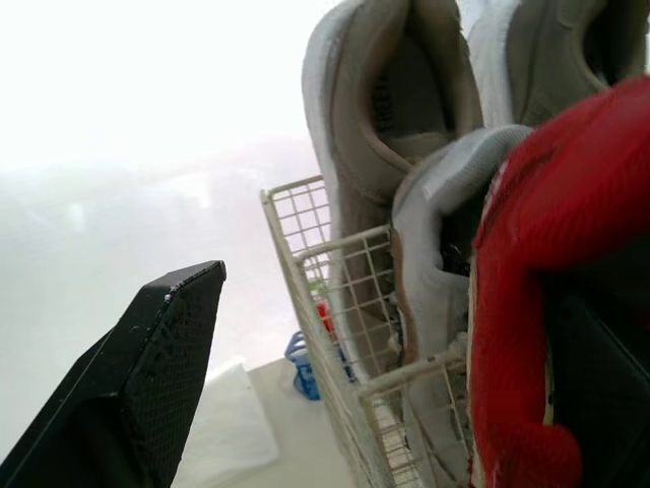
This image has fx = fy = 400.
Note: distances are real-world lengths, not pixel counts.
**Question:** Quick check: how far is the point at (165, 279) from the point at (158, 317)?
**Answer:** 15 millimetres

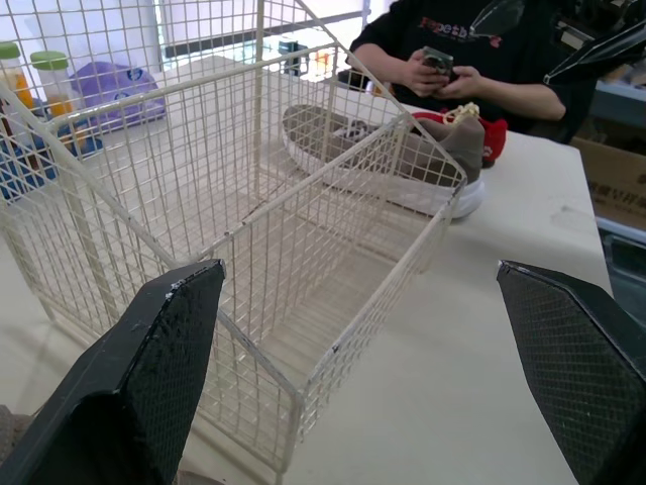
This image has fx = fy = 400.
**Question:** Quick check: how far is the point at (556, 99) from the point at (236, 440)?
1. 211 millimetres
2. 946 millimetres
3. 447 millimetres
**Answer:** 2

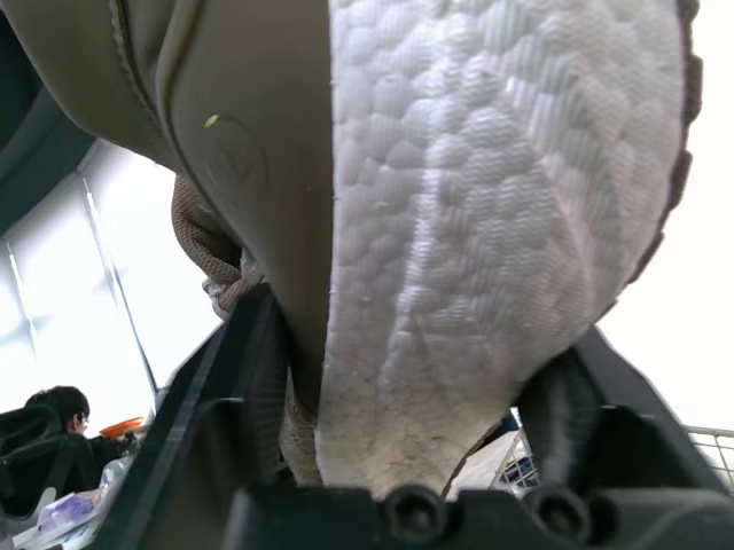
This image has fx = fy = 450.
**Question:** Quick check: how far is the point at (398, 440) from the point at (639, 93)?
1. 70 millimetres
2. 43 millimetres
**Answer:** 1

